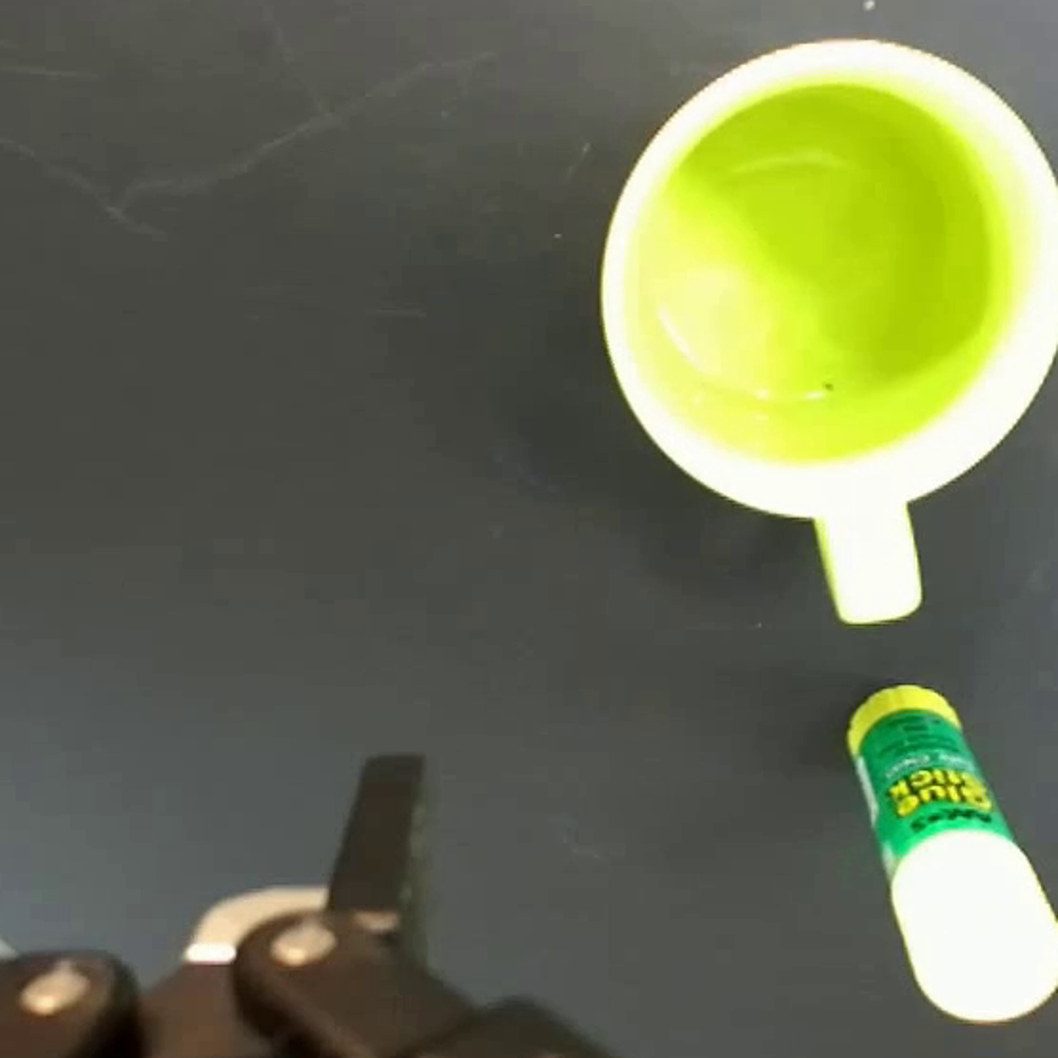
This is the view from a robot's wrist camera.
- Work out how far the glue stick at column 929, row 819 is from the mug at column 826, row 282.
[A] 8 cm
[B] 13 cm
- B
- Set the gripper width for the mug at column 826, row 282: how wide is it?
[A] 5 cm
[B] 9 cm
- B
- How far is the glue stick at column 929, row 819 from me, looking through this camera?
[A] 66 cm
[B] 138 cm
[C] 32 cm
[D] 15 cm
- C
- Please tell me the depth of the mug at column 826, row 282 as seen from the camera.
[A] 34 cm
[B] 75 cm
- A
